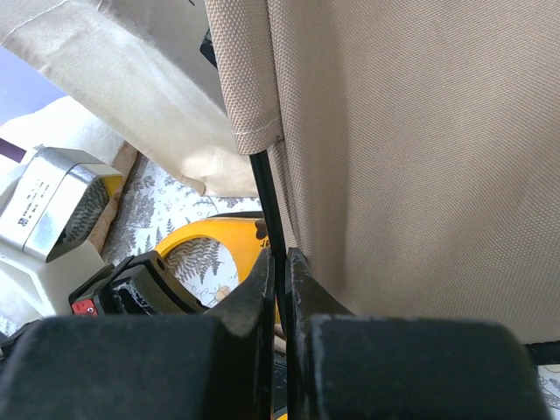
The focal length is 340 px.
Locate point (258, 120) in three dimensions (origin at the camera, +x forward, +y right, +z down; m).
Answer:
(0.106, -0.008, -0.029)

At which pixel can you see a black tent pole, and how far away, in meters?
(270, 211), 0.121 meters

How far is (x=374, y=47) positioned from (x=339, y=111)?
2.5 centimetres

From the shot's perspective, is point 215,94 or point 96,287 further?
point 215,94

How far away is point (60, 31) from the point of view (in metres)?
0.246

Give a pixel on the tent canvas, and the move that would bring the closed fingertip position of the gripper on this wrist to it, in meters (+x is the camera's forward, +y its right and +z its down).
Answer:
(420, 149), offset (-0.012, 0.057, -0.045)

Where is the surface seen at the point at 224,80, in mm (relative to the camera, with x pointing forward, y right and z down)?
(101, -17, -40)

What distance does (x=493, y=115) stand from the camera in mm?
125

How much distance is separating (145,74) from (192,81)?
1.82 inches

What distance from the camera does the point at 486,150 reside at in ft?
0.426

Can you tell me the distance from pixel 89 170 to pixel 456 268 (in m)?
0.160

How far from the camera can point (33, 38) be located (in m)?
0.253

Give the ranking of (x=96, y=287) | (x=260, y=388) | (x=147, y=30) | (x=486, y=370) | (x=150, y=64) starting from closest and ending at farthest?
(x=486, y=370)
(x=260, y=388)
(x=96, y=287)
(x=147, y=30)
(x=150, y=64)

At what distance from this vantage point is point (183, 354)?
32 mm

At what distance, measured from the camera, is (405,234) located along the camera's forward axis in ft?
0.493

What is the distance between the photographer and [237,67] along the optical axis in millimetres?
98

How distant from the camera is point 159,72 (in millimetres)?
256

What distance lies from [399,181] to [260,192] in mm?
62

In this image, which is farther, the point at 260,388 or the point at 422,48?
the point at 422,48
